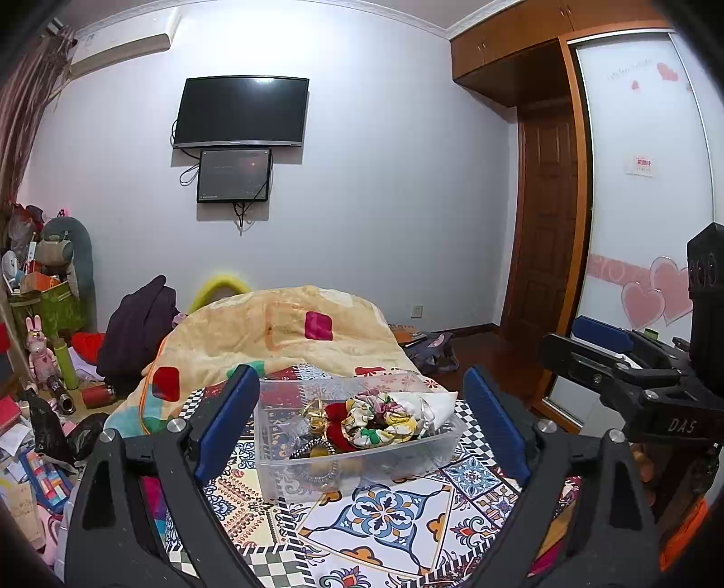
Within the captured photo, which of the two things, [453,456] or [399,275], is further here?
[399,275]

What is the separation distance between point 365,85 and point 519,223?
5.121ft

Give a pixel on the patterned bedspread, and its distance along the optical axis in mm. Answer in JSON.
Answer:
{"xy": [385, 520], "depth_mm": 224}

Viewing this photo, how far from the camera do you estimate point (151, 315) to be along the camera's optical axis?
67.0 centimetres

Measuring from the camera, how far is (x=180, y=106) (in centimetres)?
97.6

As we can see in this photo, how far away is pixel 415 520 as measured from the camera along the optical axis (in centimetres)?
22.5

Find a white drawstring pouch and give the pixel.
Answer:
[430, 405]

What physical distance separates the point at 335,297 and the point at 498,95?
2105 millimetres

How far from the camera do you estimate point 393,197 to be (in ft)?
5.396

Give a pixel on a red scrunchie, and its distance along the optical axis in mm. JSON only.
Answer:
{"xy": [337, 414], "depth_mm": 308}

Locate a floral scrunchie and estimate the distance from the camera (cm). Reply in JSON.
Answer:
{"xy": [380, 421], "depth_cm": 30.1}

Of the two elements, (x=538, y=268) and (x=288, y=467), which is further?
(x=538, y=268)

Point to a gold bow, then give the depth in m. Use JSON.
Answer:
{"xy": [315, 414], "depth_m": 0.299}

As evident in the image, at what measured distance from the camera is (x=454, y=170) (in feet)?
5.745

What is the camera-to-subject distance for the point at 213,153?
113.8cm

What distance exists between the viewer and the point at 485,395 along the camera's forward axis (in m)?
0.094

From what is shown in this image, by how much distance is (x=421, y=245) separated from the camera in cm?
180.7

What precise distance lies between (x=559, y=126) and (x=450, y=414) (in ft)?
7.292

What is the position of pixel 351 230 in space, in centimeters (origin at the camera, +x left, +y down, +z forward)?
(6.7, -36.0, 160.7)

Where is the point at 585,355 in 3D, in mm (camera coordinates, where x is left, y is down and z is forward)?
(-98, 28, 92)

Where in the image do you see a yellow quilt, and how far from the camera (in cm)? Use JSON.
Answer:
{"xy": [281, 330], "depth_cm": 73.4}

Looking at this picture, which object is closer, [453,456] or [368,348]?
[453,456]

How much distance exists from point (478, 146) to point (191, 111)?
1932 mm
